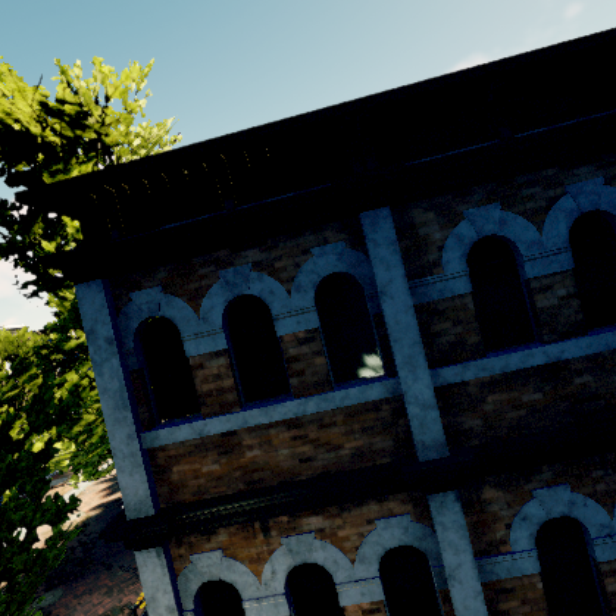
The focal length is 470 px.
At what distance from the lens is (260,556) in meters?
4.91

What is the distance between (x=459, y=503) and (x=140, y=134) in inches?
616

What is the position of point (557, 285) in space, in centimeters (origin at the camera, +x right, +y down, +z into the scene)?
(242, -22, 466)

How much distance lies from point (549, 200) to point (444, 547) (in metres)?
3.50

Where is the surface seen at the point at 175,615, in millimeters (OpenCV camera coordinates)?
(-1352, 3110, 4821)

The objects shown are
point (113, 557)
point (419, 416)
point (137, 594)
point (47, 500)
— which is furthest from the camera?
point (113, 557)

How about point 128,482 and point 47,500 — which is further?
point 47,500

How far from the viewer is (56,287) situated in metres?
13.3

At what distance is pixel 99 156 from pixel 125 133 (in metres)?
1.20

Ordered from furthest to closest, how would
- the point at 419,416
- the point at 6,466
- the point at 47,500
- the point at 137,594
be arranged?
the point at 137,594 → the point at 47,500 → the point at 6,466 → the point at 419,416

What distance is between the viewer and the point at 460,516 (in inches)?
182

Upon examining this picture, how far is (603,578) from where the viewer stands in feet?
15.5

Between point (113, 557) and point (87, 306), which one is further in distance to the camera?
point (113, 557)

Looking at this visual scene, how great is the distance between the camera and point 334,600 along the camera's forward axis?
5.06m

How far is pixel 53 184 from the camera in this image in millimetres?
4491

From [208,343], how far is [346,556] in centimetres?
257

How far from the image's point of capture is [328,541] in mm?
4869

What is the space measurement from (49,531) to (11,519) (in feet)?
71.9

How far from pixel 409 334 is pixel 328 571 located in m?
2.54

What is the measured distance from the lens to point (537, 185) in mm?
4646

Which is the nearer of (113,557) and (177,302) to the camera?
(177,302)

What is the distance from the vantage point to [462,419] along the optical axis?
4759 millimetres

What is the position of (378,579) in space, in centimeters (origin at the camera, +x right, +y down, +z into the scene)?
(69, 270, 481)
